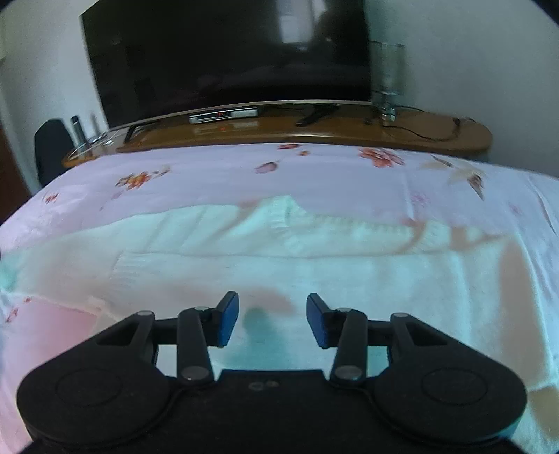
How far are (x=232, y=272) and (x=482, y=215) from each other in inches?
11.30

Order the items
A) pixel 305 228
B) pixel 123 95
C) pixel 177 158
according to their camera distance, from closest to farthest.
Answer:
pixel 305 228
pixel 177 158
pixel 123 95

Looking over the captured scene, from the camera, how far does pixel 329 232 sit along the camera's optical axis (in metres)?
0.241

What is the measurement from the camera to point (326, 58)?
649 millimetres

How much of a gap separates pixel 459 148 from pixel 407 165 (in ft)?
1.448

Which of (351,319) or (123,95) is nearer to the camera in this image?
(351,319)

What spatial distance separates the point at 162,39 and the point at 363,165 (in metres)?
0.915

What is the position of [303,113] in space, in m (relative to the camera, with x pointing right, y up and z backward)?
(0.096, 0.425, -0.817)

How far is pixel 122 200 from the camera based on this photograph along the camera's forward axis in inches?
13.52

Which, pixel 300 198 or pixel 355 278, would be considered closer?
pixel 355 278

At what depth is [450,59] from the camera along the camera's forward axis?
656 mm

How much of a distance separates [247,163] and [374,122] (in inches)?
22.05

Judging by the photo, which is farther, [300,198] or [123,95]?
[123,95]

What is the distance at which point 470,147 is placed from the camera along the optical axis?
58.0cm

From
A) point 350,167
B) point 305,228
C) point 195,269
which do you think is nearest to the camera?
point 195,269

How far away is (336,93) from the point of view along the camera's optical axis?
71.6cm

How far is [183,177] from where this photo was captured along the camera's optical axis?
0.370 m

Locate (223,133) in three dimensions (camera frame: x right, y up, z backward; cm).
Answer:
(-17.7, 35.7, -83.3)

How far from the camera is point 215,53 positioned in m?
0.717

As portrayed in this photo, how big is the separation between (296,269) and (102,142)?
143.7cm

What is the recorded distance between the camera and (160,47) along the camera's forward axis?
72.3 cm

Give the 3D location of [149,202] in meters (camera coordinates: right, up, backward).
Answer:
(-0.175, 0.050, -0.329)

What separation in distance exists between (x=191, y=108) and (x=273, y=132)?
1.295 ft
